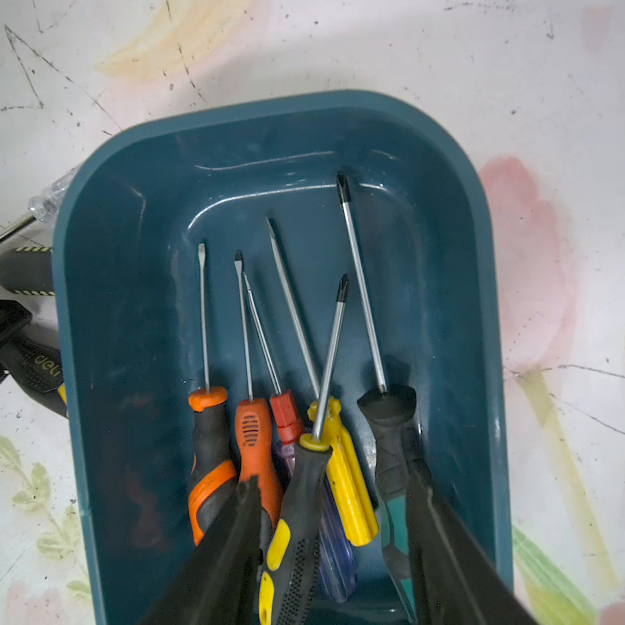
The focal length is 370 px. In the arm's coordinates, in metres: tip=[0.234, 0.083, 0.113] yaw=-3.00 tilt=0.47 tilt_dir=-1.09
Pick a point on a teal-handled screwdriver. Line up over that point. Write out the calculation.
Teal-handled screwdriver: at (387, 403)
Going straight down, the gripper lands at: (360, 402)
Gap right in the picture ≈ 0.013 m
Gap up in the picture ≈ 0.001 m
Picture right, in the arm's axes = (cos(yaw), sin(yaw)) = (cos(-3.00), sin(-3.00)) = (-0.990, -0.141)
Picture up, in the arm's axes = (-sin(yaw), cos(yaw)) = (0.141, -0.990)
Move = gap right × picture right + gap up × picture up = 0.013 × (-0.990, -0.141) + 0.001 × (0.141, -0.990) = (-0.013, -0.003) m
New position = tip + move = (0.234, 0.083) + (-0.013, -0.003) = (0.221, 0.080) m
Distance to move = √((-0.013)² + (-0.003)²) = 0.013 m
Lined up to begin with (within 0.02 m)? 0.013 < 0.02, so yes
